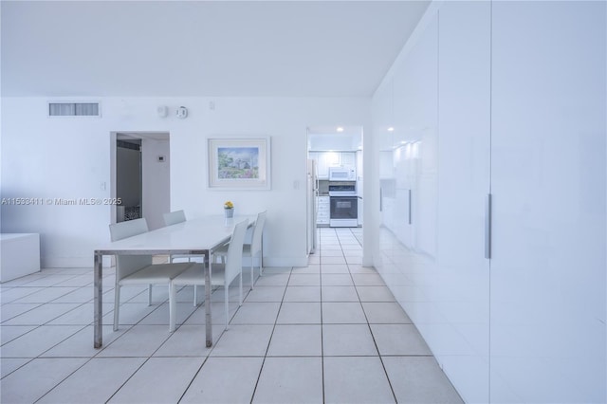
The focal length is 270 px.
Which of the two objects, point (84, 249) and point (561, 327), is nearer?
point (561, 327)

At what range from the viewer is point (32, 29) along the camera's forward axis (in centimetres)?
227

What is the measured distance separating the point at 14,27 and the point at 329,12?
103 inches

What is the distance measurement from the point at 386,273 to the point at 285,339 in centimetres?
152

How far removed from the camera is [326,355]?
1.89m

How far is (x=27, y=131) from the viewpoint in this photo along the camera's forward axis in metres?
4.03

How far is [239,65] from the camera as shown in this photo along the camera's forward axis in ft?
9.58

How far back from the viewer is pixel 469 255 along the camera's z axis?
4.44 ft

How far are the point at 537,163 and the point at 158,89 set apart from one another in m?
4.14

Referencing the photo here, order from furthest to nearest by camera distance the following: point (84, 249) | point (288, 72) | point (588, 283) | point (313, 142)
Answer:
1. point (313, 142)
2. point (84, 249)
3. point (288, 72)
4. point (588, 283)

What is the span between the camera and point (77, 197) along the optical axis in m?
4.08

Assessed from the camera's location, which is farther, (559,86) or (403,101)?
(403,101)

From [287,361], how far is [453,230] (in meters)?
1.36

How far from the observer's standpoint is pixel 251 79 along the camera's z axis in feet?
10.8

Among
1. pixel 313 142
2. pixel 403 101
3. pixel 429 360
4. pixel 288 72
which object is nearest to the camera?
pixel 429 360

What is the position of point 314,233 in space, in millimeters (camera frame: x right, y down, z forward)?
(205, 596, 5035)

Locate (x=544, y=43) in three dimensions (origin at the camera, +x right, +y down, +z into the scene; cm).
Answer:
(81, -53, 90)

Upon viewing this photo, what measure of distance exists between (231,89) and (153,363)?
10.5 feet

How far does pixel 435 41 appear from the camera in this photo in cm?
176

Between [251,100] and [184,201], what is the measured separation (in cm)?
182

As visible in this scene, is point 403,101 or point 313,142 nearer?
point 403,101

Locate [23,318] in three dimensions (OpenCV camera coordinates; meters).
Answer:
(-2.59, 1.07, 2.48)

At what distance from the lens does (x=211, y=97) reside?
397 centimetres
